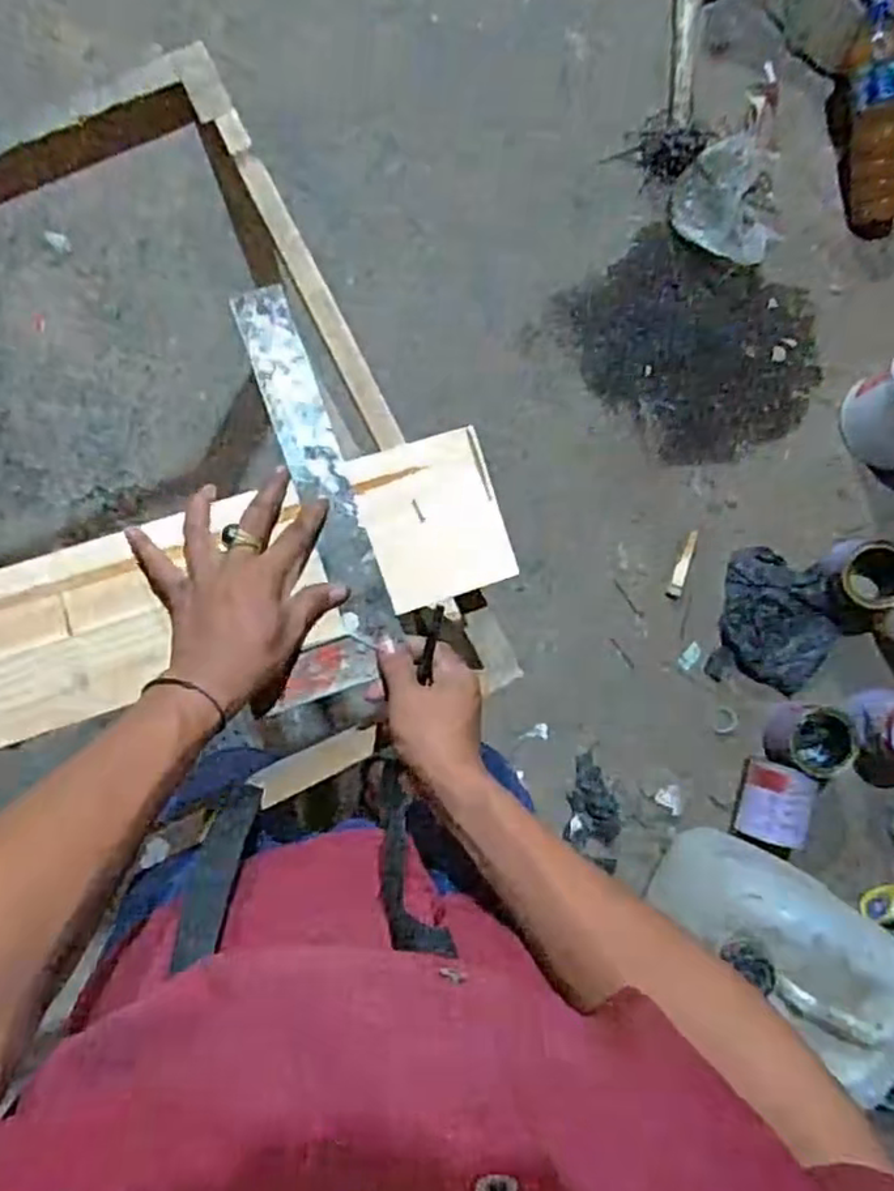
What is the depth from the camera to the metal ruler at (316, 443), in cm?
61.9
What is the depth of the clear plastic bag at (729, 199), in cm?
143.0
